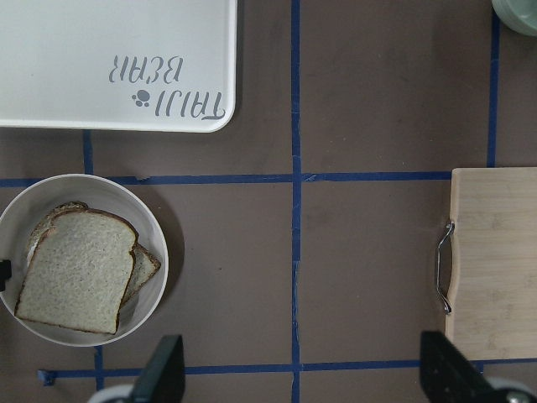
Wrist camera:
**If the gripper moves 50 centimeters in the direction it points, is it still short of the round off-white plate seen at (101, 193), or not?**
No

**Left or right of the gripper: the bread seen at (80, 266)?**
Left, no doubt.

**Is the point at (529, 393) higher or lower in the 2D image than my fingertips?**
In the 2D image, the point at (529, 393) appears lower than the fingertips.

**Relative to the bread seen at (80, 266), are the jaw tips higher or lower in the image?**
In the image, the jaw tips appear lower than the bread seen at (80, 266).

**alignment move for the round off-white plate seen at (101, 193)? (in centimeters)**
Needs 20.7 centimeters left and 3.5 centimeters up to point at the round off-white plate seen at (101, 193).

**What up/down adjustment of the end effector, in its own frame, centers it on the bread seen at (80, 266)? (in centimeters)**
The TCP, moving up or down in the gripper frame to center on the bread seen at (80, 266), needs to go 4.2 centimeters down.

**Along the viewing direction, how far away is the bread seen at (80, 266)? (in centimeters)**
About 42.3 centimeters from the camera.

